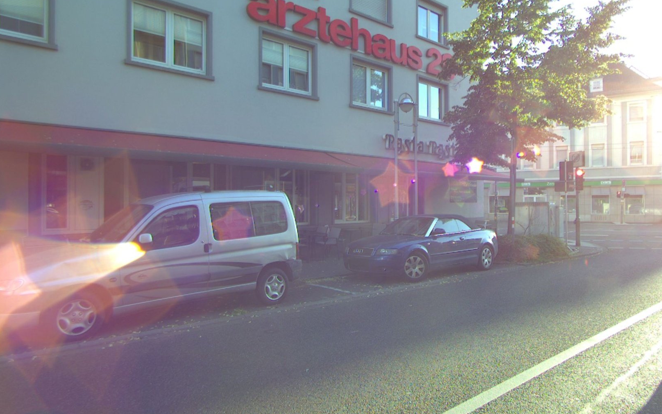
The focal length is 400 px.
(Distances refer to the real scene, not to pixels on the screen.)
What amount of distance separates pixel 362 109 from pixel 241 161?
6.18m

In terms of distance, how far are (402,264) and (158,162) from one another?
6111mm

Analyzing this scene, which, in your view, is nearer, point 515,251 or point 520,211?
point 515,251

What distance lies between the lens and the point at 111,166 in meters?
13.6

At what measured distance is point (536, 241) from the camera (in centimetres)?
1195

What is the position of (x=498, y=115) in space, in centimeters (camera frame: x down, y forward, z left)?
(-288, 1306, -547)

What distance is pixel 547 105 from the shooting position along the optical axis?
36.9ft

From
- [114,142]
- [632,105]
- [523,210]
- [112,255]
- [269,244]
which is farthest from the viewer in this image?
[632,105]

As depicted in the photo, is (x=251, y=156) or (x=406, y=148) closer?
(x=251, y=156)

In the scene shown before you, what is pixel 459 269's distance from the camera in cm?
965

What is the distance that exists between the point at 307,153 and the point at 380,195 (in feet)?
12.6

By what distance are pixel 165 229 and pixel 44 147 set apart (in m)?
2.37

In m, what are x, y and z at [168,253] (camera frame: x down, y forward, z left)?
(0.59, 5.36, 2.15)

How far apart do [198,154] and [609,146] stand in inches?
1591

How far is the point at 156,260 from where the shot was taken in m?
5.23

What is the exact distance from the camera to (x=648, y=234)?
19.4m

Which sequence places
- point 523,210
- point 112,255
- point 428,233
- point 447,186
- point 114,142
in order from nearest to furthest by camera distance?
point 112,255
point 114,142
point 428,233
point 523,210
point 447,186

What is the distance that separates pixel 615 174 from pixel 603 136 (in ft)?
11.6

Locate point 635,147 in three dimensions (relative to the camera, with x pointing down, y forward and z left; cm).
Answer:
(-519, 3613, -2756)

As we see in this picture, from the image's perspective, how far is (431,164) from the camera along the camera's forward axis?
14.6 metres

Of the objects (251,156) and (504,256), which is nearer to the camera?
(251,156)

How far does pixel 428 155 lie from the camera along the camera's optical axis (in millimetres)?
15872

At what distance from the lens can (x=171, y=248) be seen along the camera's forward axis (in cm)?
538
